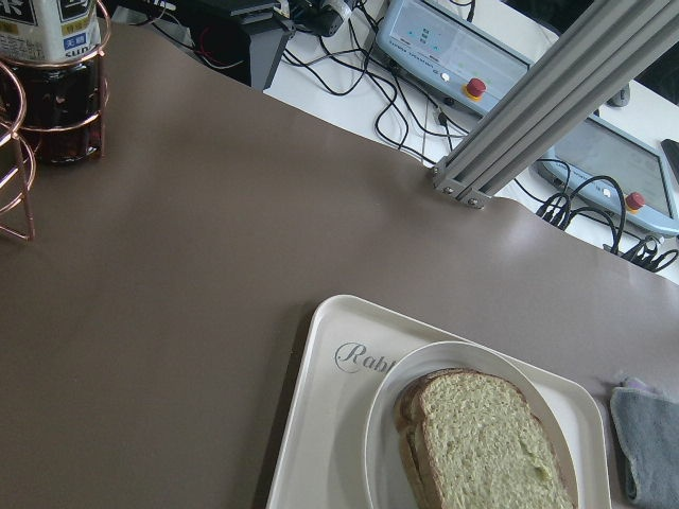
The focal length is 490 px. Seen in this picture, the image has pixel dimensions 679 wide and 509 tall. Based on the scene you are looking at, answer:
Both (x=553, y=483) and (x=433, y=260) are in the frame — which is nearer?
(x=553, y=483)

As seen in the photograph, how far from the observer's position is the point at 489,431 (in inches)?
15.27

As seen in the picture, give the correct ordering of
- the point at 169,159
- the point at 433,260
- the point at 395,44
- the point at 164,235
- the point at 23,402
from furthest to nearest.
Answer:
the point at 395,44
the point at 433,260
the point at 169,159
the point at 164,235
the point at 23,402

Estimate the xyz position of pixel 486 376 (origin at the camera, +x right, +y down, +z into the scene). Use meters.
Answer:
(0.122, 0.100, 0.412)

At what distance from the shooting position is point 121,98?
1.416ft

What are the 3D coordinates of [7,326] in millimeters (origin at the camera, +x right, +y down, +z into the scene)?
(-215, 44, 318)

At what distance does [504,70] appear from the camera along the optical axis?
34.14 inches

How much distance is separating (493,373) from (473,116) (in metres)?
0.512

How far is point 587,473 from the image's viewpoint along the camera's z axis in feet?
1.494

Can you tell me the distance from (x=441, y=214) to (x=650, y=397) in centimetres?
29.6

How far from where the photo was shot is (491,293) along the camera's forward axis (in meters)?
0.510

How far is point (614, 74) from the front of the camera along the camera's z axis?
1.286ft

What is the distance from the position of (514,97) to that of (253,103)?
0.817 feet

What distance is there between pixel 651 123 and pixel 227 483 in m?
1.072

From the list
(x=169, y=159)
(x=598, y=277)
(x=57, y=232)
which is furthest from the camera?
(x=598, y=277)

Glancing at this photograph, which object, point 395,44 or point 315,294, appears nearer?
point 315,294

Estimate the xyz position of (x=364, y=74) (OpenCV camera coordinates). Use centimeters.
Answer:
(3.8, -28.2, 76.2)

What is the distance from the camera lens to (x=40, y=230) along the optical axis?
35.3 centimetres

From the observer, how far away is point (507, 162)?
499 mm

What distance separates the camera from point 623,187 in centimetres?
81.2

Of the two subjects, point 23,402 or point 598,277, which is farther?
point 598,277

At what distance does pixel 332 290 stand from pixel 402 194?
0.487 feet

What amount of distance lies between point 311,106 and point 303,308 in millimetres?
368
